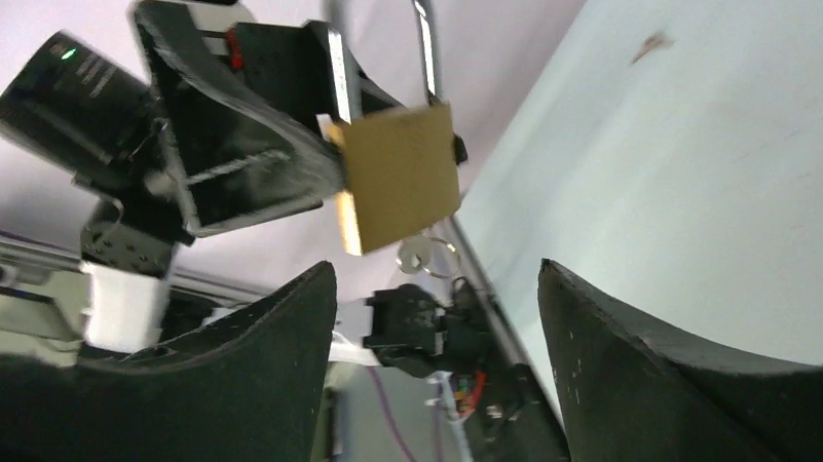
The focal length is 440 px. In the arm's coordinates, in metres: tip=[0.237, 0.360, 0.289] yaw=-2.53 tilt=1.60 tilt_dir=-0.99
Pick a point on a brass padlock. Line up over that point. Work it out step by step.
Brass padlock: at (401, 195)
Where the gripper would land: (804, 416)
Error right in the image ≈ -0.008 m
Error up in the image ≈ 0.035 m
Image right, in the arm's axes = (cos(yaw), sin(yaw)) = (cos(-2.53), sin(-2.53)) = (-0.819, -0.574)
Image up, in the arm's axes = (-sin(yaw), cos(yaw)) = (0.574, -0.819)
Move = error right × image right + error up × image up = -0.008 × (-0.819, -0.574) + 0.035 × (0.574, -0.819) = (0.027, -0.024) m
Target = tip + move = (0.237, 0.360) + (0.027, -0.024) = (0.264, 0.336) m
Length of the move = √(0.027² + (-0.024)²) = 0.036 m
Lined up before moving (within 0.02 m)? 0.036 ≥ 0.02, so no
